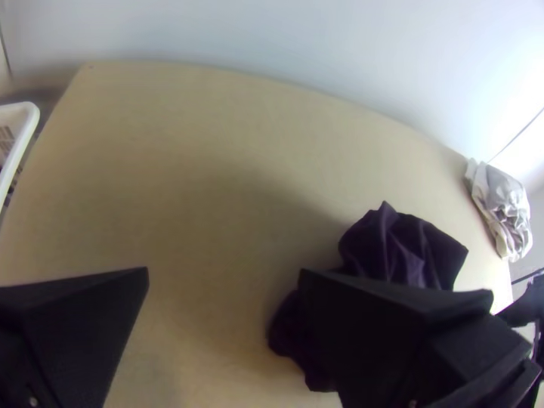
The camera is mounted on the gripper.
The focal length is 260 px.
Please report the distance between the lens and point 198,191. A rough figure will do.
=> approx. 0.32 m
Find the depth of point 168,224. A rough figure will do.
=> approx. 0.29 m
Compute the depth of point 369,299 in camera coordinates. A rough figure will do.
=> approx. 0.07 m
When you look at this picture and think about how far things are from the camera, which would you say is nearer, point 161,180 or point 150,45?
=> point 161,180
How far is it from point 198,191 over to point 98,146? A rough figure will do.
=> approx. 0.16 m
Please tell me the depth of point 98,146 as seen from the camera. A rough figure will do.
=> approx. 0.30 m
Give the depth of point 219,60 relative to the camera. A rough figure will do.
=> approx. 0.53 m
